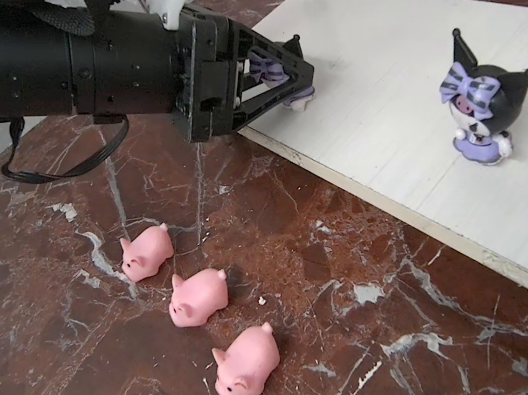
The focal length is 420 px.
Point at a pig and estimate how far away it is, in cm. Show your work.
Pixel: (248, 362)
Edges: (216, 380), (278, 349)
Size in pixels = √((278 - 216)² + (380 - 349)²) = 69 px
Physical size ≈ 4.1 cm
Distance = focal length · physical size / size in pixels = 420 · 4.1 / 69 = 25.0 cm
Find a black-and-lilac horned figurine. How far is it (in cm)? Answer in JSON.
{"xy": [484, 91], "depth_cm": 20.6}
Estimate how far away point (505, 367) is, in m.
0.237
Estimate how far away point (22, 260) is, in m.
0.425
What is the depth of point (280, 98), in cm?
29.9
